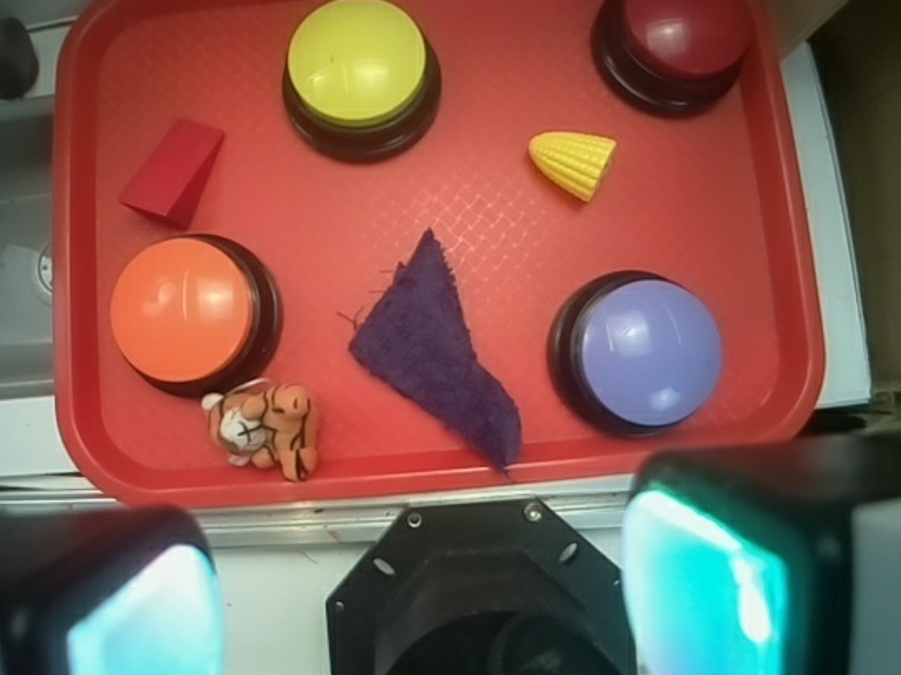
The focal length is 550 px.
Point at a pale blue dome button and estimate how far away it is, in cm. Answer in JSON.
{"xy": [642, 351], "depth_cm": 27.2}
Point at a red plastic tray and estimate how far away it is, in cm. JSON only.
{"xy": [92, 434], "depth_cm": 30.1}
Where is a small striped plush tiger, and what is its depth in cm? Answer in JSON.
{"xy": [268, 424], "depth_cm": 28.3}
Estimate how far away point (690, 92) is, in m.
0.299
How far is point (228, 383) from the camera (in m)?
0.297
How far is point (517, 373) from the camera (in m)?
0.307
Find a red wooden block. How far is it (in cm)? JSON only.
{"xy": [175, 170], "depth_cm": 30.9}
